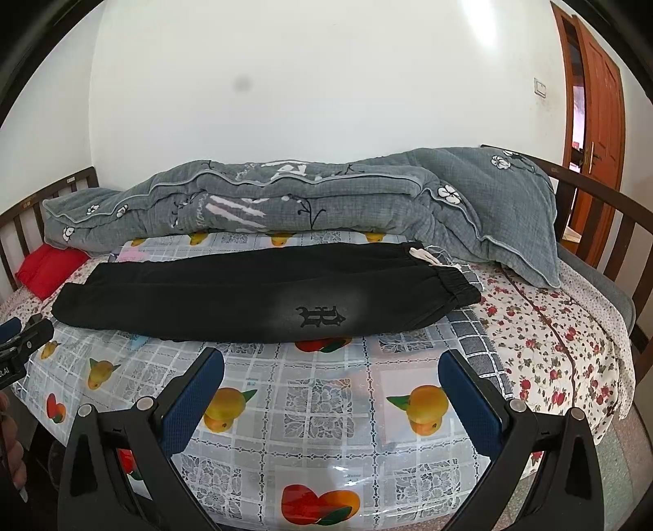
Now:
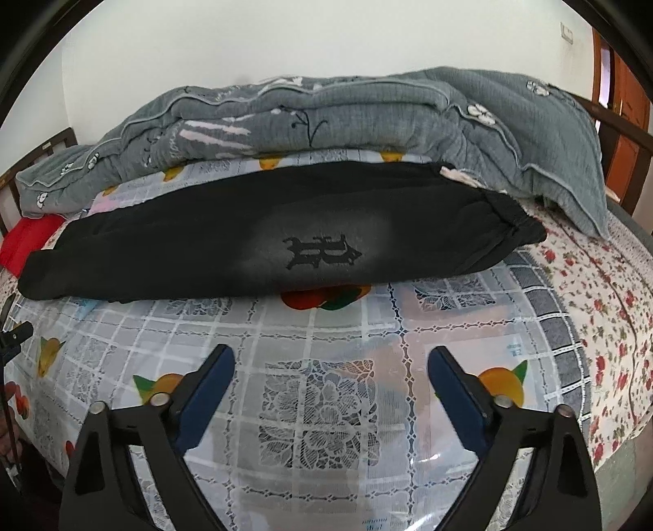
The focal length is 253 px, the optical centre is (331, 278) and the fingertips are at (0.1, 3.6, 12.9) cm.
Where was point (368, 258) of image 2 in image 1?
[350, 321]
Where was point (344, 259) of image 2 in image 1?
[335, 322]
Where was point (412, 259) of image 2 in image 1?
[377, 321]
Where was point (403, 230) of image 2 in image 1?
[374, 303]
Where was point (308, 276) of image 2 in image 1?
[313, 332]
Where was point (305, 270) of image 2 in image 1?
[311, 328]
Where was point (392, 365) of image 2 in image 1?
[361, 381]
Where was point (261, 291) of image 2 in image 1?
[282, 340]
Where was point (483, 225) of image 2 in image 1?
[432, 295]
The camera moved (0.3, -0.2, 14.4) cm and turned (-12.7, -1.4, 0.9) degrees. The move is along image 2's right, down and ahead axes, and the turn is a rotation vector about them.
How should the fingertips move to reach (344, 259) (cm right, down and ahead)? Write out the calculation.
Same point in image 1: (335, 322)
Lens distortion: small
With the camera's turn undone = (335, 322) rotated by (12.7, 1.4, -0.9) degrees = (341, 265)
Shift in y = 265 − 259 = 6 px, too small to triangulate
Depth ≈ 21.9 cm
Right of the camera = (x − centre x) × depth ÷ focal length = (344 − 331) × 21.9 ÷ 253 = 1.1 cm
Down from the camera = (y − centre y) × depth ÷ focal length = (259 − 278) × 21.9 ÷ 253 = -1.6 cm
From the fingertips = (right, down, depth) − fingertips = (1.1, -1.6, 21.9) − (0.1, 3.6, 12.9) = (1.0, -5.2, 9.0) cm
Between the fingers? no
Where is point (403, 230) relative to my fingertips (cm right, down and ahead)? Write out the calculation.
Same point in image 1: (374, 303)
Lens distortion: too large to triangulate
Depth ≈ 24.2 cm
Right of the camera ≈ 7.2 cm
Down from the camera ≈ -4.8 cm
From the fingertips = (right, down, depth) − fingertips = (7.2, -4.8, 24.2) − (0.1, 3.6, 12.9) = (7.1, -8.4, 11.3) cm
Between the fingers? no
